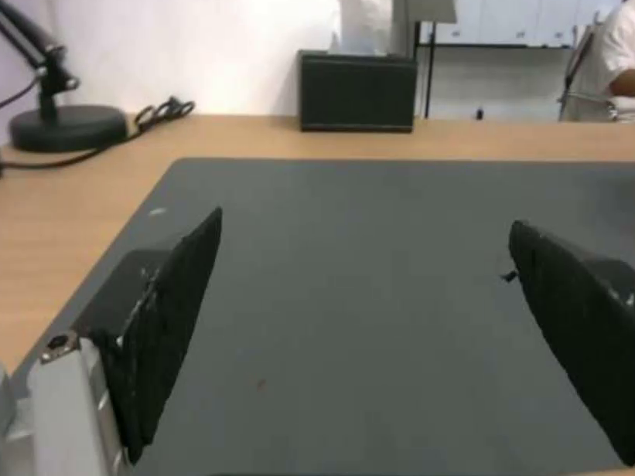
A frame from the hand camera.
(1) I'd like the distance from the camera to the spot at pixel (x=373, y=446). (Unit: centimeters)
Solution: approximately 17.6 cm
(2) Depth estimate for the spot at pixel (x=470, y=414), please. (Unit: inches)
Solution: approximately 7.5 in
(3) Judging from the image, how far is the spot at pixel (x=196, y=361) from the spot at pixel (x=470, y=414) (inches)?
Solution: approximately 5.9 in
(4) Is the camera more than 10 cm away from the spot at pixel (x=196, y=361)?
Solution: yep
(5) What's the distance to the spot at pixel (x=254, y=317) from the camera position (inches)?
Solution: approximately 9.8 in
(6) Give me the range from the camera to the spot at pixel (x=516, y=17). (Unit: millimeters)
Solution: approximately 2660 mm
